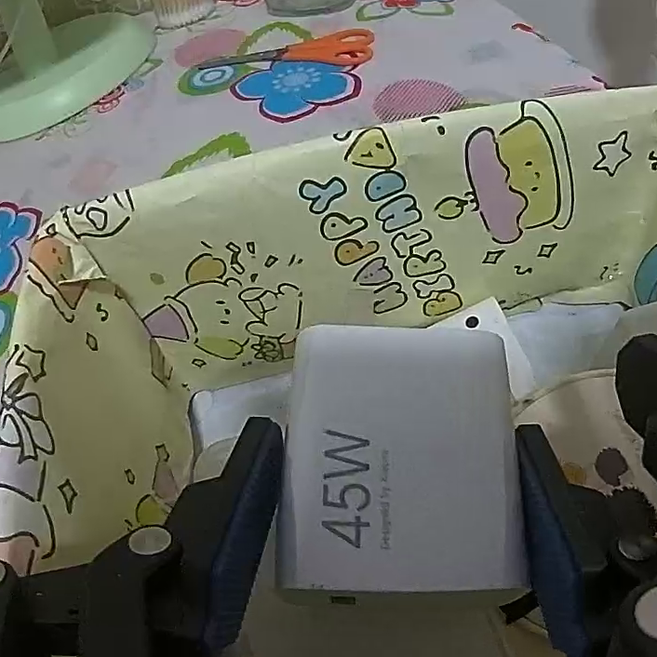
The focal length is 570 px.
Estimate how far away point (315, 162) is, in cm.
13.9
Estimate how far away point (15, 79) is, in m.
0.368
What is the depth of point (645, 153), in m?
0.162
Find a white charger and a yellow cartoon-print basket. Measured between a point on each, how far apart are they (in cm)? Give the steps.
White charger: pixel (400, 448), depth ≈ 10.2 cm
Yellow cartoon-print basket: pixel (173, 288), depth ≈ 15.1 cm
Offset across the image ≈ 6.8 cm
Depth offset = 15.1 - 10.2 = 4.9 cm
Distance = √(offset across the image² + depth offset²) = √(6.8² + 4.9²) = 8.4 cm
